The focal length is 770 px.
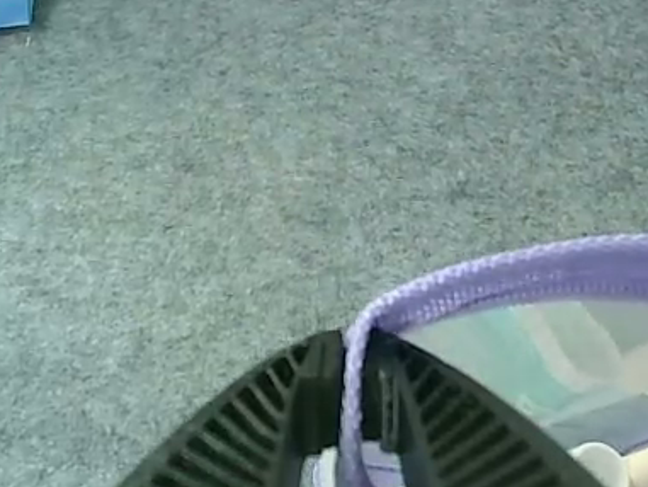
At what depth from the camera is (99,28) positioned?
44.1 cm

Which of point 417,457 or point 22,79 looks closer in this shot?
point 417,457

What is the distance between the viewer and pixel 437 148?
0.393 m

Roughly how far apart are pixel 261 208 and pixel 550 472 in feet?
0.975

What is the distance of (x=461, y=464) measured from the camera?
9.9cm

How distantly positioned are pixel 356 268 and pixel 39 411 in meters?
0.146

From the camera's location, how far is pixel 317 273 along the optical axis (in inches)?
14.31

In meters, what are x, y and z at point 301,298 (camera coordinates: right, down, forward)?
(-0.010, 0.025, 0.357)

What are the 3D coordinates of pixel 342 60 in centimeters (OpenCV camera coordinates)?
(1.0, -10.1, 42.3)

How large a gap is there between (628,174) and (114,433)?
27.1 centimetres

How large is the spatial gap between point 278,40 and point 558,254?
322 mm

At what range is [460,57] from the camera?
0.421m

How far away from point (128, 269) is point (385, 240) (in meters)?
0.120

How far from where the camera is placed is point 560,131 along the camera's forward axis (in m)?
0.394

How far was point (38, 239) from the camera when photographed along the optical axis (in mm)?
374

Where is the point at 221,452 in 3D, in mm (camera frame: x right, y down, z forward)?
(-13, 27, 103)

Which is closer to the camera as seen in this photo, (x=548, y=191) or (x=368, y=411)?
(x=368, y=411)

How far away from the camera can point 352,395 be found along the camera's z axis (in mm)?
125

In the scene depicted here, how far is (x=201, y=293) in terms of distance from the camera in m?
0.361

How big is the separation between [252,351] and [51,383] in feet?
0.274

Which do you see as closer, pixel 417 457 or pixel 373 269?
pixel 417 457
